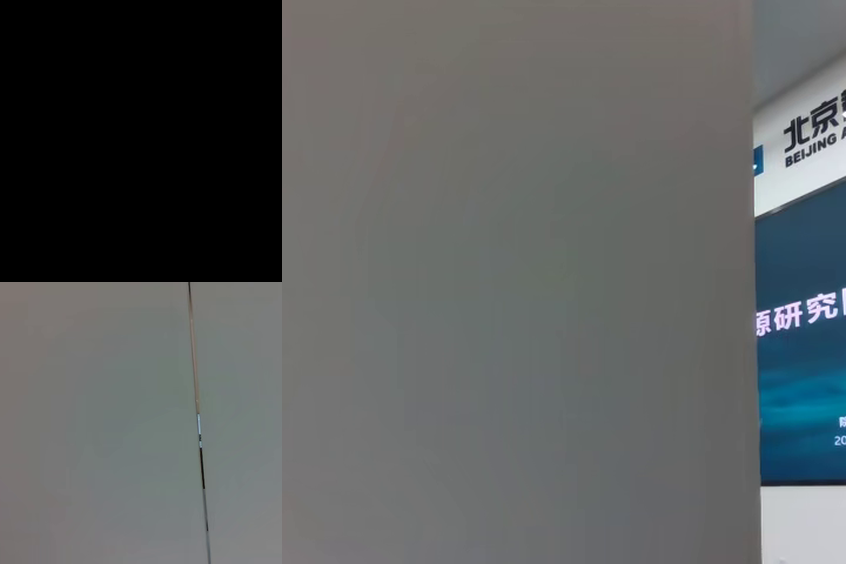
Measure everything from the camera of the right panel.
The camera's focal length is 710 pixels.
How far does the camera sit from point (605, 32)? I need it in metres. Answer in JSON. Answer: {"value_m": 0.533}
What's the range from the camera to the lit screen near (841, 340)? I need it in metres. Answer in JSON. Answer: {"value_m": 4.561}
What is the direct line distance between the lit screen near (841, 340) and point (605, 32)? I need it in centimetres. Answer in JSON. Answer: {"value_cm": 442.1}
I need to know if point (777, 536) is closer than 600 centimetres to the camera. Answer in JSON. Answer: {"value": true}
